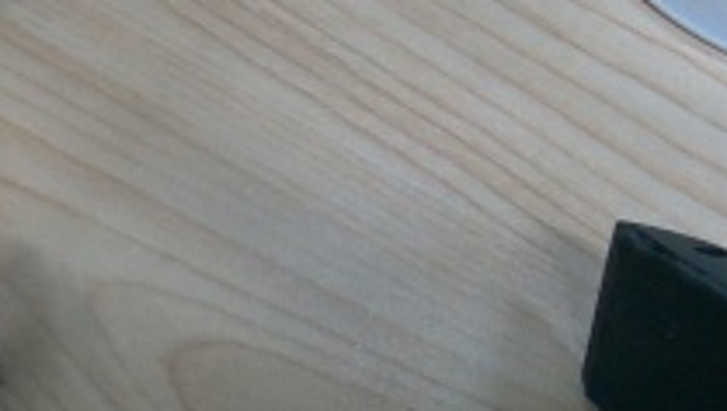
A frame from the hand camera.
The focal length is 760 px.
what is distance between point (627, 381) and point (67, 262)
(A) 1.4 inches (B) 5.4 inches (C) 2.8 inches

C

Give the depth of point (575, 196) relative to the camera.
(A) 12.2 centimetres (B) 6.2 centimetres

A

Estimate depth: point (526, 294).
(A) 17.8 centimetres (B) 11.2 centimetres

B

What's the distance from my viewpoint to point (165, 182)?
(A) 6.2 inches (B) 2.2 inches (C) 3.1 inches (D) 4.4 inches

D

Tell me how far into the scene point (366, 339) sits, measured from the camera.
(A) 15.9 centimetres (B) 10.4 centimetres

B

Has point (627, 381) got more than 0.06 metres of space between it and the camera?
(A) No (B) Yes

B

